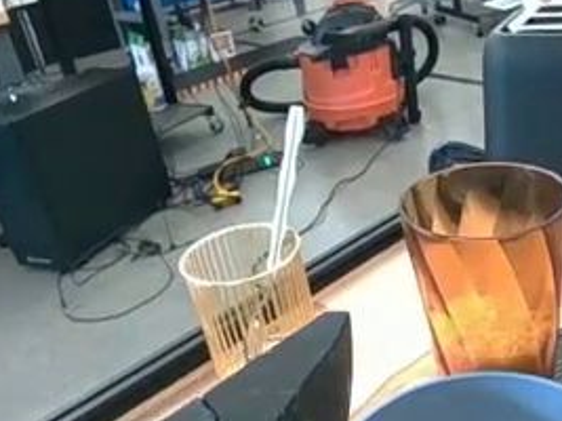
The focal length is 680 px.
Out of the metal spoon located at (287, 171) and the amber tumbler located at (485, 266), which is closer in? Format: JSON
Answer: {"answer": "amber tumbler"}
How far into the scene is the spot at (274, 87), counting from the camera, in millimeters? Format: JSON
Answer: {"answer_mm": 3766}
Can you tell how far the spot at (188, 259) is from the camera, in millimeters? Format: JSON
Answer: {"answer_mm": 484}
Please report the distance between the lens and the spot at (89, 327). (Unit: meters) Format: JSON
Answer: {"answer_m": 2.308}
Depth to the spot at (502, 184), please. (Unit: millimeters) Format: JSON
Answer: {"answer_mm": 378}
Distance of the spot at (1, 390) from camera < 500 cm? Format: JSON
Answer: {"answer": true}
